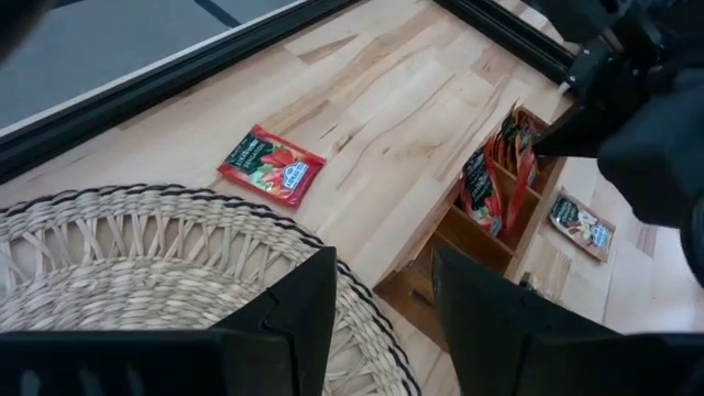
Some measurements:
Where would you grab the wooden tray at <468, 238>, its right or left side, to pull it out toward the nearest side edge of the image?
Right.
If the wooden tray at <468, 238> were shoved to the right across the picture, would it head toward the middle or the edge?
The edge.
